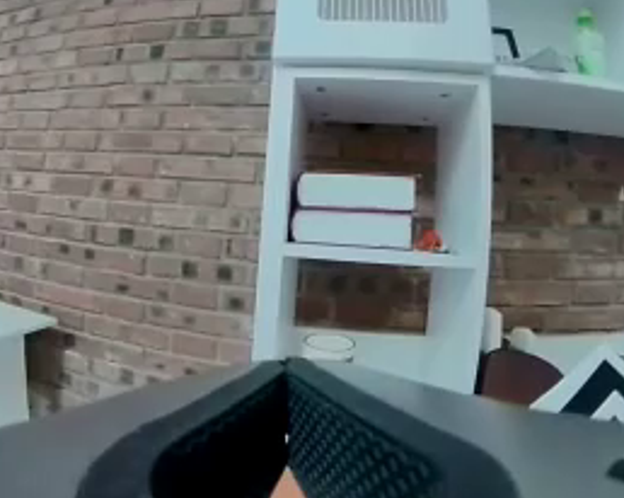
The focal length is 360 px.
Q: Is point 279,42 less than 0.29 meters from the camera?
(A) No (B) Yes
A: A
Q: Measure point 279,42 to point 298,368, straight line.
(A) 0.459 meters (B) 0.235 meters (C) 0.120 meters
A: A
Q: At what distance from the camera does point 197,255 appear?
(A) 0.808 meters (B) 0.492 meters
A: A
Q: Pick the farther one: point 330,49 or point 298,368.
(A) point 298,368 (B) point 330,49
A: B
Q: Need the closer of point 354,259 and point 30,15 to the camera.
(A) point 354,259 (B) point 30,15
A: A
Q: Where along the depth axis is point 339,240, counting from the camera?
(A) 0.510 meters (B) 1.107 meters
A: A
